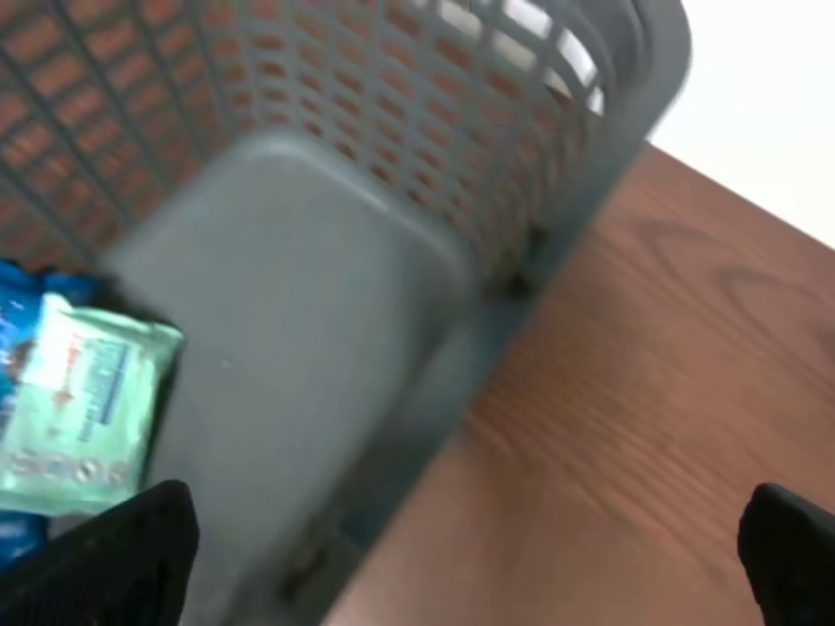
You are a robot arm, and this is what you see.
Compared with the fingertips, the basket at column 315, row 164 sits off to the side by 125 millimetres left.
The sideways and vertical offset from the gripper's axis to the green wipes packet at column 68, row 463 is 226 millimetres left and 146 millimetres down.
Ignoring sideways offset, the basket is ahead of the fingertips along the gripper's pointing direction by 406 millimetres.
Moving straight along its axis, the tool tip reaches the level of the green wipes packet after 178 millimetres.
